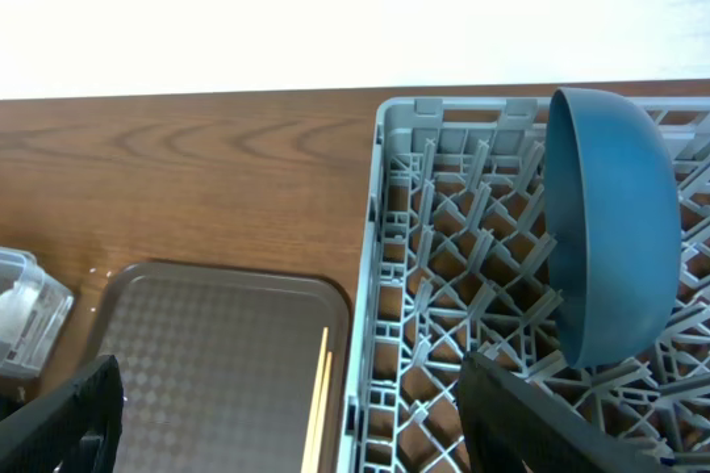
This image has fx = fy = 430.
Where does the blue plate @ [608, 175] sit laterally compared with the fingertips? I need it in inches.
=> right by 6.6
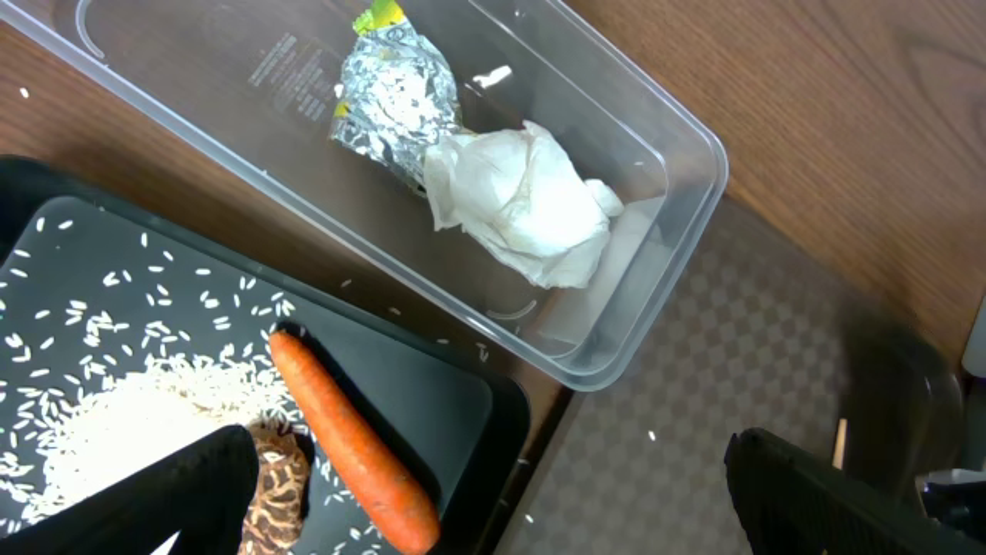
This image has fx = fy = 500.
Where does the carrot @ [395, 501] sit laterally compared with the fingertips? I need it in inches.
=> left by 2.0
